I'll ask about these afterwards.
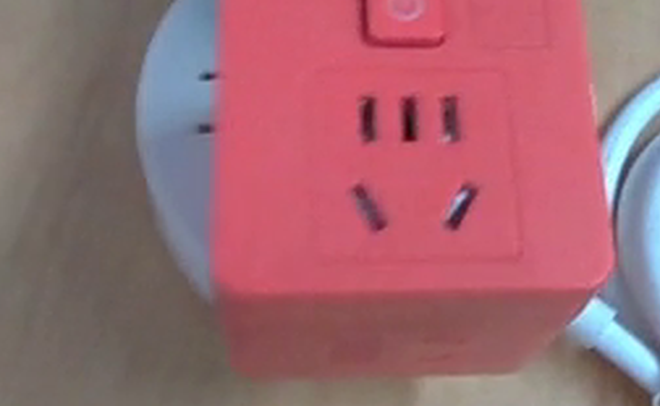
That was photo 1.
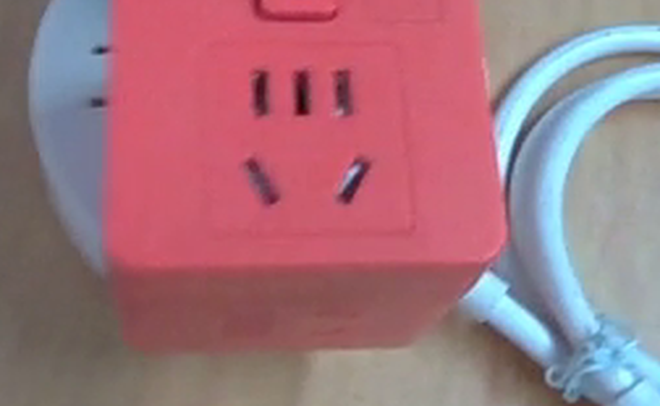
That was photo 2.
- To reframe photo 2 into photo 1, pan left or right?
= left
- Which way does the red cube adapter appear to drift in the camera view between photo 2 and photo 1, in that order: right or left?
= right
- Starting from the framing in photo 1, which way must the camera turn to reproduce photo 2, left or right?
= right
